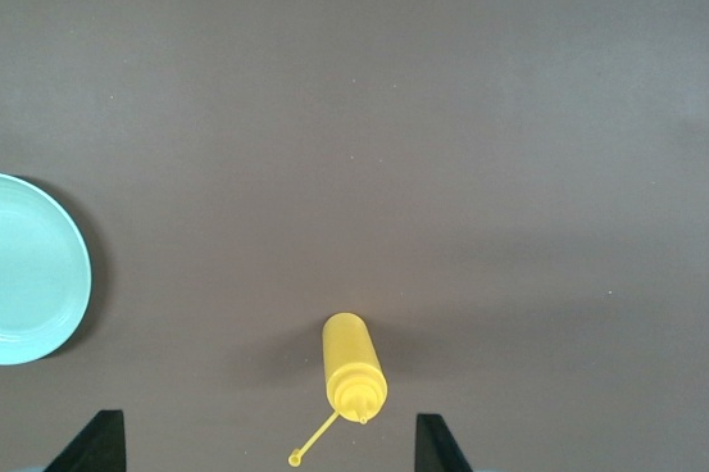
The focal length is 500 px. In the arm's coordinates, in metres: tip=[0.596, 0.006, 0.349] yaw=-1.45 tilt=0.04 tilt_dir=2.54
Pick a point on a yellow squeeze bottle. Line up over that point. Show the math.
Yellow squeeze bottle: pixel (357, 382)
Where the gripper would land: (301, 252)
Offset right in the picture ≈ 0.046 m
Offset up in the picture ≈ -0.080 m
Picture right, in the arm's axes = (cos(yaw), sin(yaw)) = (cos(-1.45), sin(-1.45)) = (0.121, -0.993)
Picture up, in the arm's axes = (-sin(yaw), cos(yaw)) = (0.993, 0.121)
Move = offset right × picture right + offset up × picture up = 0.046 × (0.121, -0.993) + (-0.080) × (0.993, 0.121) = (-0.074, -0.055) m
Goal = tip + move = (0.596, 0.006) + (-0.074, -0.055) = (0.522, -0.049) m
Length of the move = √((-0.074)² + (-0.055)²) = 0.092 m
Already lined up (within 0.02 m)? 0.092 ≥ 0.02, so no
